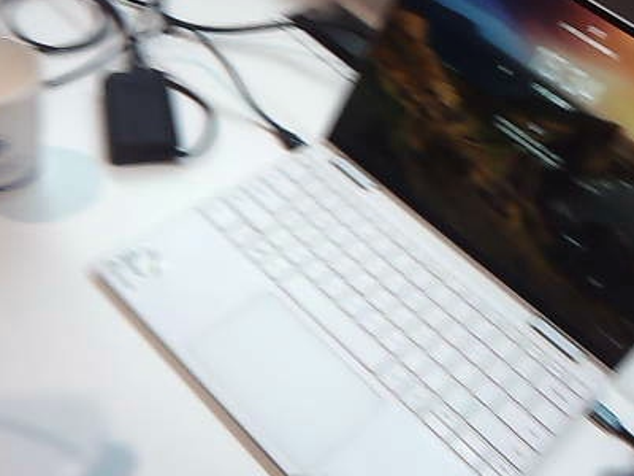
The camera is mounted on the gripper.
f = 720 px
I need to know which is nearer the camera, the surface at [119, 432] or the surface at [22, 237]. Answer in a sentence. Answer: The nearer to the camera, of the surface at [119, 432] and the surface at [22, 237], is the surface at [119, 432].
Is the surface at [81, 140] more in the foreground than the surface at [595, 199]? Answer: Nope
So how far away from us is the surface at [62, 151] in this picture? Use inches. Answer in a sentence. Answer: The camera sees the surface at [62, 151] at a depth of 22.0 inches.
Can you tell how far the surface at [487, 5] is from the camera? Use inches. Answer in a sentence. Answer: From where the picture was taken, the surface at [487, 5] is about 19.2 inches away.
Give me the range from the camera to the surface at [192, 294]. Use inches. Answer in a sentence. Answer: The camera is separated from the surface at [192, 294] by 19.0 inches.
